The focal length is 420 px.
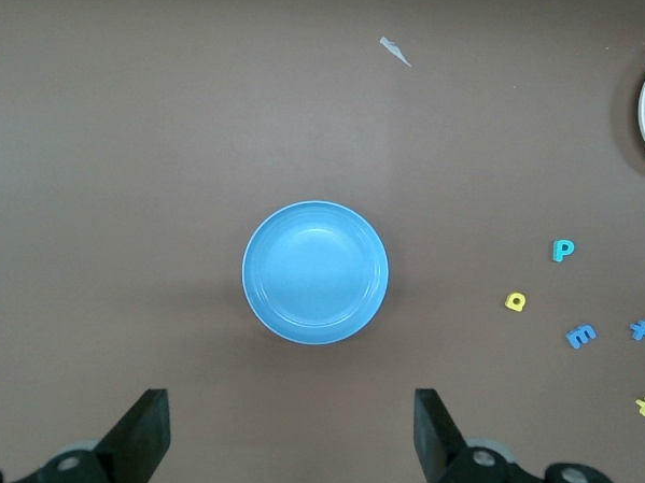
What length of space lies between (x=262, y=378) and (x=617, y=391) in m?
0.53

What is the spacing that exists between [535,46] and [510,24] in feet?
0.15

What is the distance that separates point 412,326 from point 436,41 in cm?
39.7

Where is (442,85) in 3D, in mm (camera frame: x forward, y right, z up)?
(569, 163, 214)

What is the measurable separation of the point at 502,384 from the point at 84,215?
25.39 inches

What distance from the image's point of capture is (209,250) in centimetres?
58.0

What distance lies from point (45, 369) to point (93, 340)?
0.08 metres

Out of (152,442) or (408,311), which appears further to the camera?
(408,311)

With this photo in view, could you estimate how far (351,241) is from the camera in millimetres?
576

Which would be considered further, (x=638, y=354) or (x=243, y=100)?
(x=638, y=354)

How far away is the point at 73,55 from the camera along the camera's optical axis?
54.8 centimetres

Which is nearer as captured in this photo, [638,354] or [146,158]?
[146,158]

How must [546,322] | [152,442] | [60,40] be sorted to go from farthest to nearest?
[546,322] → [60,40] → [152,442]

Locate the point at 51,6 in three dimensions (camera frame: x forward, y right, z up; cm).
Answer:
(54.0, -35.7, 30.9)

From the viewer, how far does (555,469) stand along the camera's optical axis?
0.10 m

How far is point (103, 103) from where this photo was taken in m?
0.56

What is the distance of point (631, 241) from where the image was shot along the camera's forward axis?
601 millimetres

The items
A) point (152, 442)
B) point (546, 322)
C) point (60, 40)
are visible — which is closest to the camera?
point (152, 442)

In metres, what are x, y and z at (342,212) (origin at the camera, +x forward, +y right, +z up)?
(0.559, 0.027, 0.039)

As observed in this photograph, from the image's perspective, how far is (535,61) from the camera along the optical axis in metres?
0.57

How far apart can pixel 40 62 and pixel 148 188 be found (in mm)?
216

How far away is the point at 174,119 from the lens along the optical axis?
561 mm

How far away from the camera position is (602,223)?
0.60 meters
